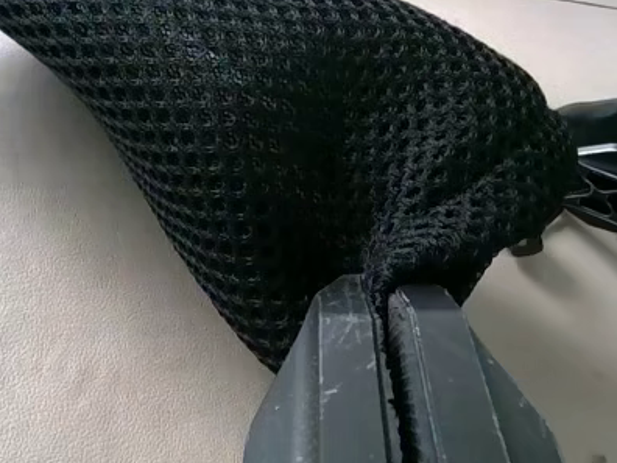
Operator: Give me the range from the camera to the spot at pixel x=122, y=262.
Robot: I'd say 124 millimetres.
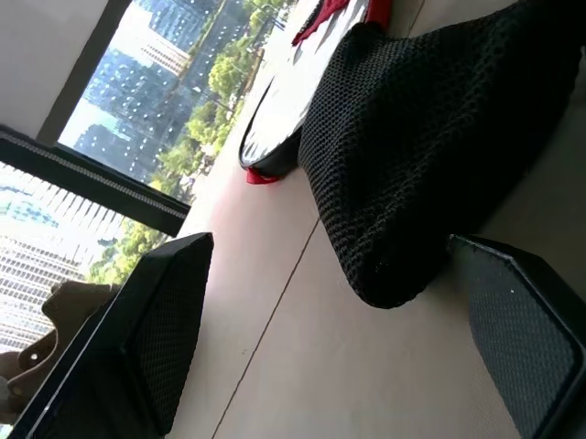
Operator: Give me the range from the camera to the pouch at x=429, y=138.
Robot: I'd say 101 millimetres.
